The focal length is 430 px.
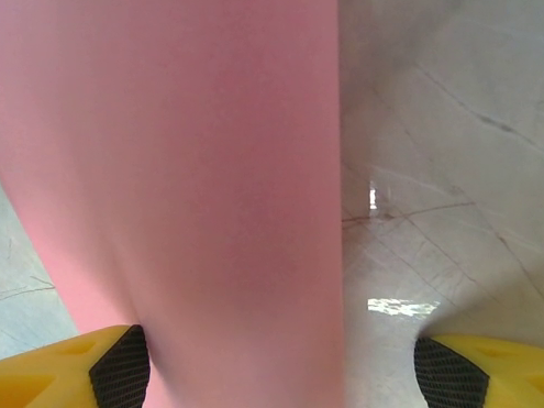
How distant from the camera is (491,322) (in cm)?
8.0

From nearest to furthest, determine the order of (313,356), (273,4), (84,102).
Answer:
(273,4), (84,102), (313,356)

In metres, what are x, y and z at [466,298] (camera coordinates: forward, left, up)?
(0.079, -0.036, -0.017)

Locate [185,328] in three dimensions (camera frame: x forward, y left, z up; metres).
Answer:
(0.108, 0.021, -0.030)

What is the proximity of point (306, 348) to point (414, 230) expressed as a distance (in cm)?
4.3

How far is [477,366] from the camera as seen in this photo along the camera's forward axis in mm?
72

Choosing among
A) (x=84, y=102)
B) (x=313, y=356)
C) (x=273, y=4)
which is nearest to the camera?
(x=273, y=4)

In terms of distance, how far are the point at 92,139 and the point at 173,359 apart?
61 millimetres

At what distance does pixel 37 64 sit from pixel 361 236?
0.069 meters

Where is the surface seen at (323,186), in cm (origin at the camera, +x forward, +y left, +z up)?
(7.5, -0.9, 0.3)

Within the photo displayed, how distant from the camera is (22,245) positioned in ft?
0.381

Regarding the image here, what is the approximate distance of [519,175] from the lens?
0.063 metres

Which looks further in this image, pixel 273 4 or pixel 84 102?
pixel 84 102

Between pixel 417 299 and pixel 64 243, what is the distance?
85 millimetres

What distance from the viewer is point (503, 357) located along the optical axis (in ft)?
0.236

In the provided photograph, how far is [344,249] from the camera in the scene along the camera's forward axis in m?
0.082

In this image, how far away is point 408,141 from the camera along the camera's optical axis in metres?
0.065

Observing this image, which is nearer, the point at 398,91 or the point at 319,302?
the point at 398,91

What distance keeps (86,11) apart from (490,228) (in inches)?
3.00

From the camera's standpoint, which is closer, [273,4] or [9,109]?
[273,4]

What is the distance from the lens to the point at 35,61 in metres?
0.081

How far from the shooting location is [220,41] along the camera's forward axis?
6.7 centimetres

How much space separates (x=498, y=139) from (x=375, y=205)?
0.072 feet
